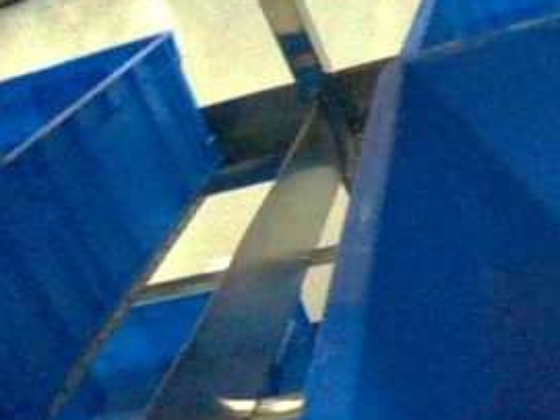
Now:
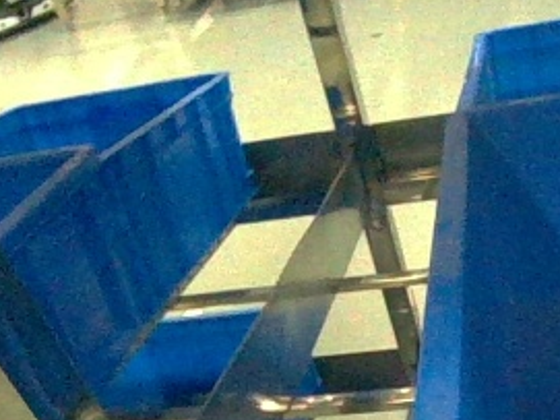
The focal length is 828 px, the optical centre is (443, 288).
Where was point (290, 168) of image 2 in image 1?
[258, 128]
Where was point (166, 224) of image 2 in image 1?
[110, 214]
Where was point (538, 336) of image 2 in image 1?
[517, 312]
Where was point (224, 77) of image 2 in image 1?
[167, 37]
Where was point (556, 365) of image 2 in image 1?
[538, 348]
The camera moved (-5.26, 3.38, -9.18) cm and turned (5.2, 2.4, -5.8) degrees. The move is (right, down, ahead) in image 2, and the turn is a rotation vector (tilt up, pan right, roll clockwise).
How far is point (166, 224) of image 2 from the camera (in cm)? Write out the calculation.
Match in image 1: (110, 214)
Lens distortion: small
Without the rotation = (110, 214) rotated by (-5.2, -2.4, 5.8) degrees = (77, 253)
Parallax in x = 77 − 166 = -89 px
Pixels from centre = 77 − 443 = -366 px
Depth = (focal length × move right − pixels from centre × move ahead) ÷ parallax = (828 × (-5.26) − (-366) × (-9.18)) ÷ (-89) = (-4355.28 − 3359.88) ÷ (-89) = -7715.16 ÷ (-89) = 86.7 cm
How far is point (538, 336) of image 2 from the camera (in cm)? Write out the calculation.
Match in image 1: (517, 312)
Lens distortion: small
Without the rotation = (517, 312) rotated by (-5.2, -2.4, 5.8) degrees = (476, 393)
Parallax in x = 476 − 538 = -62 px
Pixels from centre = 476 − 443 = 33 px
Depth = (focal length × move right − pixels from centre × move ahead) ÷ parallax = (828 × (-5.26) − 33 × (-9.18)) ÷ (-62) = (-4355.28 − (-302.94)) ÷ (-62) = -4052.34 ÷ (-62) = 65.4 cm
